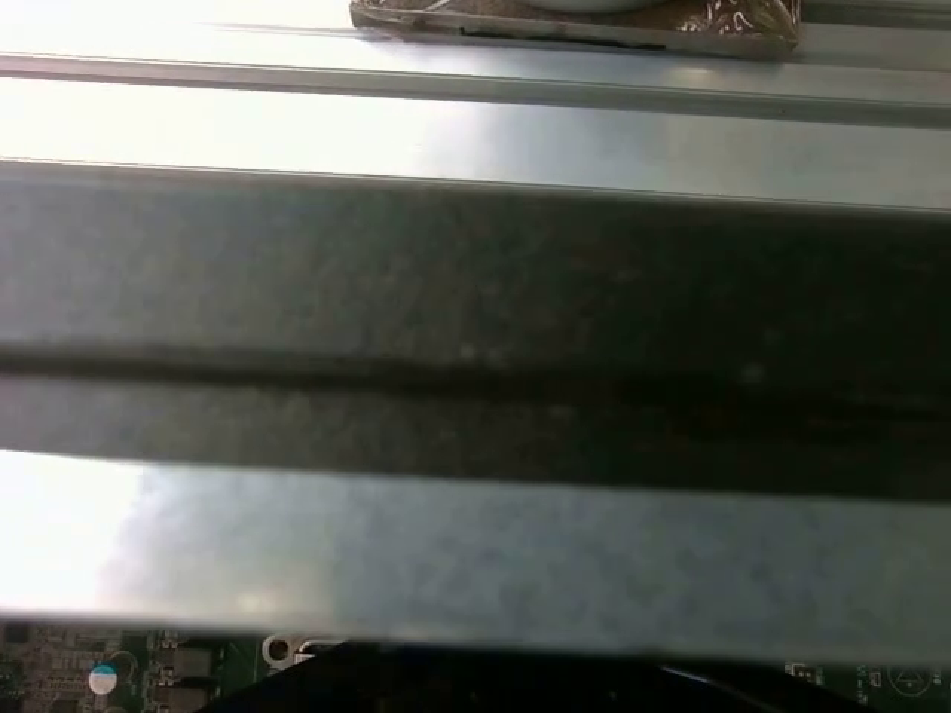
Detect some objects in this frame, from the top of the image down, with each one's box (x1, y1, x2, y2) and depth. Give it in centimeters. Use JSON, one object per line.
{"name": "metal rail", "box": [0, 79, 951, 209], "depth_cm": 20.8}
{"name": "green circuit board", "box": [0, 622, 269, 713], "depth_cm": 16.4}

